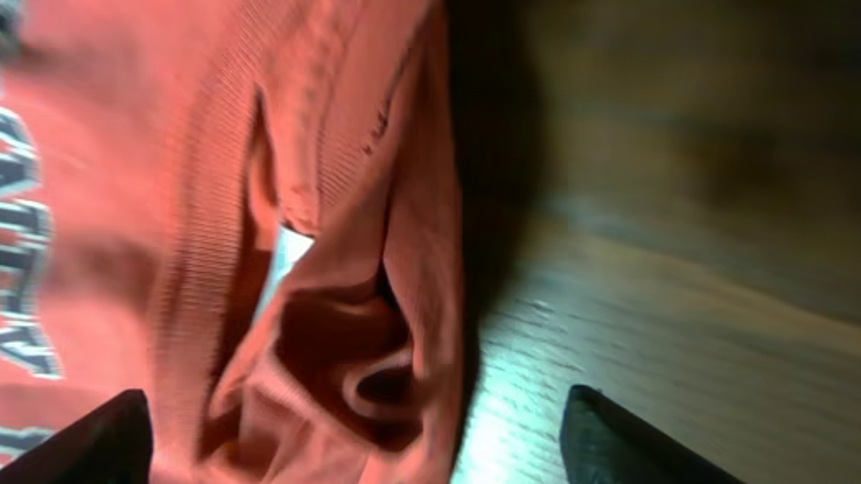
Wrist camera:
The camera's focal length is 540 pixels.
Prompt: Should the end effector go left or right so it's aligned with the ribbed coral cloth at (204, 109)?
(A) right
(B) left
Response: (B)

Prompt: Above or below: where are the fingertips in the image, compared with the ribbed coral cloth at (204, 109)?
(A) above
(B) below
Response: (B)

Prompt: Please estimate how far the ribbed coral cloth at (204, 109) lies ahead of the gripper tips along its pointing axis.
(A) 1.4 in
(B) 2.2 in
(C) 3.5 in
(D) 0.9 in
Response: (B)

